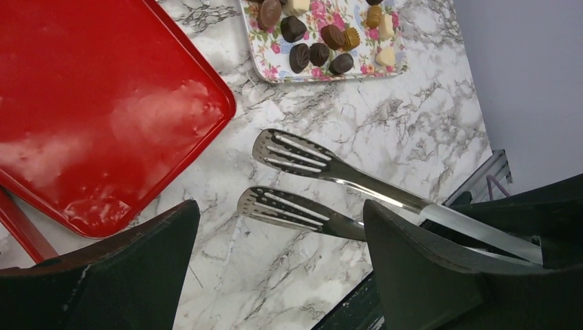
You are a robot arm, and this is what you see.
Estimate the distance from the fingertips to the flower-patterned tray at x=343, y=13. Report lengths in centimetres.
38.0cm.
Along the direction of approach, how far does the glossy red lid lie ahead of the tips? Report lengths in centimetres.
12.5cm.
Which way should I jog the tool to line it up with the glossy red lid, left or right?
Left.
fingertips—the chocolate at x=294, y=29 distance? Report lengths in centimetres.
27.8cm.
